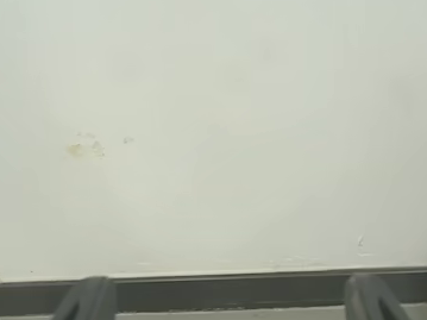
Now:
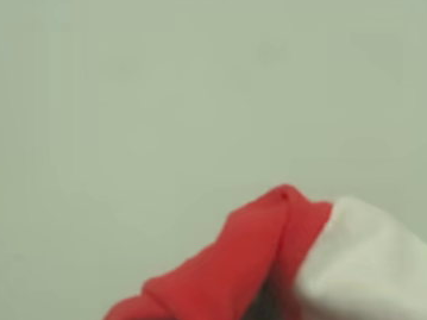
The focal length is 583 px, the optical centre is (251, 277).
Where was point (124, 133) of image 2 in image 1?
out of view
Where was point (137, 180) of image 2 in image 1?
out of view
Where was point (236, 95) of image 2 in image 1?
out of view
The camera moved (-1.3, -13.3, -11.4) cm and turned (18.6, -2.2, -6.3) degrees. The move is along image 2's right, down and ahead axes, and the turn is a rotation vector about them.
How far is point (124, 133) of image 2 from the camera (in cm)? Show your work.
In image 1: out of view, so can't triangulate
Depth by eye ≈ 49.0 cm
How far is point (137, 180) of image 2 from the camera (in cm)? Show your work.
In image 1: out of view, so can't triangulate
Depth by eye ≈ 50.6 cm
